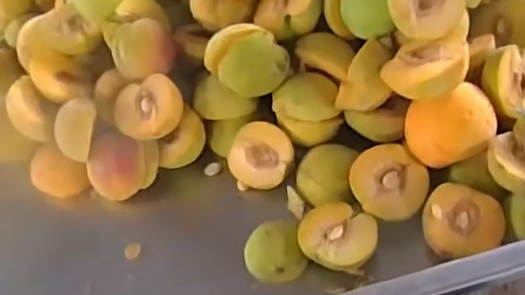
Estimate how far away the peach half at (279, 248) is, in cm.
48.6
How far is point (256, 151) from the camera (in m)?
0.532
